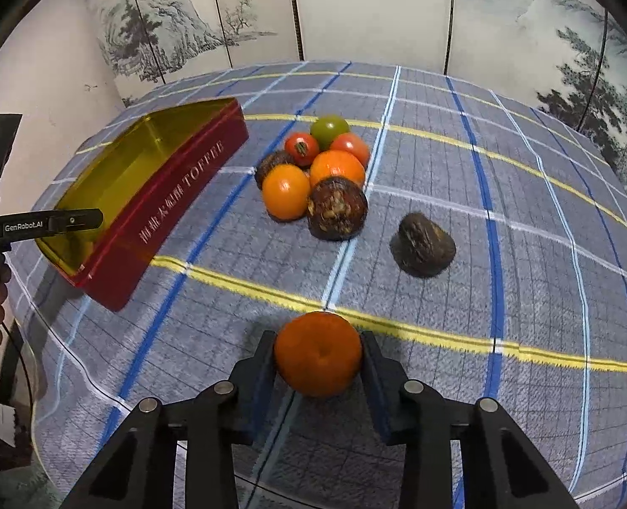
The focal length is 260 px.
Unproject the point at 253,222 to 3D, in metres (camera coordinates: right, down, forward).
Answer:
(-0.045, -0.024, 0.188)

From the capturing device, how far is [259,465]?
9.7 cm

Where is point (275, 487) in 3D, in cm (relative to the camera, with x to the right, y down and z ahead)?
(-2.0, 11.5, 8.9)

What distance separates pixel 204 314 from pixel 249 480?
0.103 meters

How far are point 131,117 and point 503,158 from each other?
0.740 m

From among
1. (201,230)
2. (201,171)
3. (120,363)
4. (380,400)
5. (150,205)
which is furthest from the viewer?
(201,171)

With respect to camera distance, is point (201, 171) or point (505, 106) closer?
point (201, 171)

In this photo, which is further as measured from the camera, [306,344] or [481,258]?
[481,258]

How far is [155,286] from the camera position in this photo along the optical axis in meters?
0.164

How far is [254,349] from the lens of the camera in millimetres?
134

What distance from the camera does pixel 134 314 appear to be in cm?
15.2

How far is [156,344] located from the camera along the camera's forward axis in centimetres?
13.8

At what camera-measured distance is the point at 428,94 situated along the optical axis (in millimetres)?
327

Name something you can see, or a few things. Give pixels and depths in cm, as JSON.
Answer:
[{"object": "orange fruit", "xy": [318, 354], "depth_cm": 9.7}]

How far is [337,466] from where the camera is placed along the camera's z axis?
0.094m

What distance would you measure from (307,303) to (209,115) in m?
0.259

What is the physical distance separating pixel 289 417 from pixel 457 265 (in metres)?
0.138

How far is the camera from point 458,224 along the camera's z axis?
171 mm
